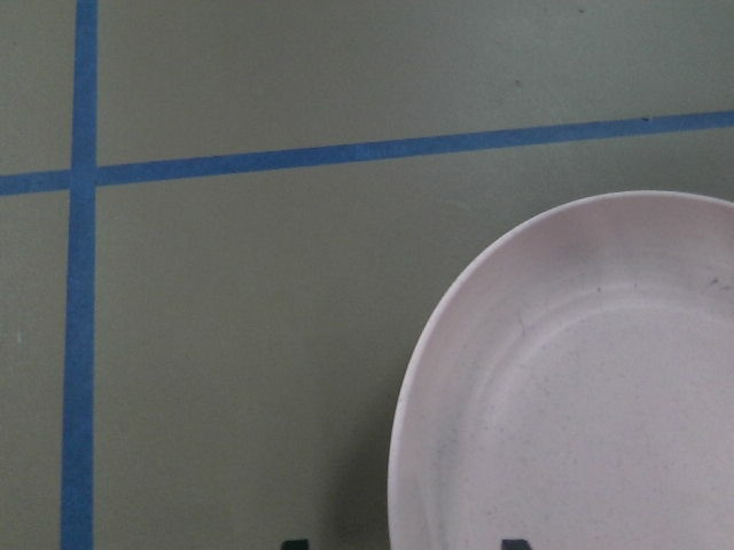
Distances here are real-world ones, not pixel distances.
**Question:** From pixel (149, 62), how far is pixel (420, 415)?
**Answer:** approximately 0.204 m

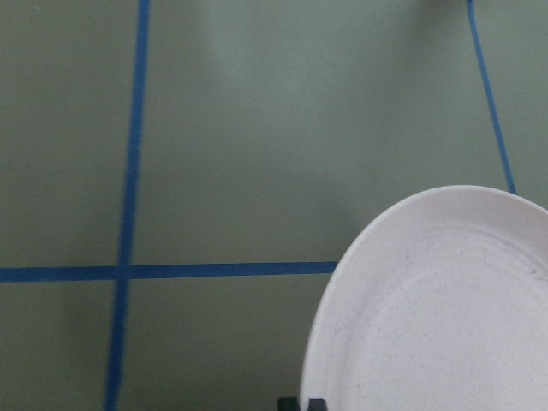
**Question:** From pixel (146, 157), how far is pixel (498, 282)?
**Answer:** approximately 0.275 m

